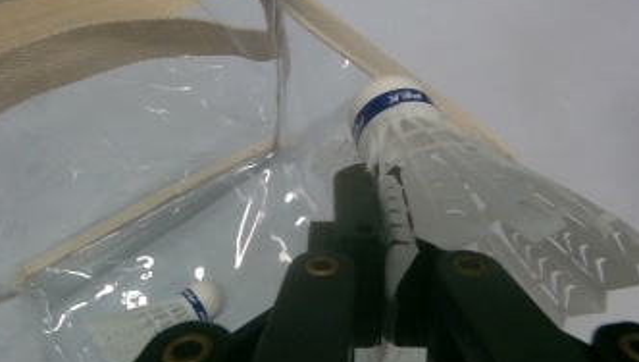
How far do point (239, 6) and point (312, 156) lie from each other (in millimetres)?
157

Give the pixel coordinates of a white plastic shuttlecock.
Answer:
(460,189)

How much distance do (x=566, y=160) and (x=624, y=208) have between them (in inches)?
2.87

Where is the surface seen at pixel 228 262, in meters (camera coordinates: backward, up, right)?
(-0.320, -0.062, -0.069)

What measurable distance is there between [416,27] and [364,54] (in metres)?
0.281

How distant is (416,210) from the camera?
0.093m

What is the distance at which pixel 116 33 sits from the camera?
182 millimetres

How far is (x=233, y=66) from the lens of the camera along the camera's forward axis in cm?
36.4

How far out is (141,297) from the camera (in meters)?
0.305

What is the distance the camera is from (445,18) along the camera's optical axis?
423mm

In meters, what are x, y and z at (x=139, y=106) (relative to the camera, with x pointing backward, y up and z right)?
(-0.341, 0.060, -0.145)

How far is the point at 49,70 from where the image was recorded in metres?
0.178

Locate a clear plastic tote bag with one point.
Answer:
[116, 135]

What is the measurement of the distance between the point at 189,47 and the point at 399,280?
16.0 centimetres

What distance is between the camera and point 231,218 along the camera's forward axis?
328 millimetres

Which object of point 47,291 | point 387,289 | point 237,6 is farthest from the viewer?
point 237,6

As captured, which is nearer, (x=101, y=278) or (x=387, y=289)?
(x=387, y=289)

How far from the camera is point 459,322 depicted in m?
0.063
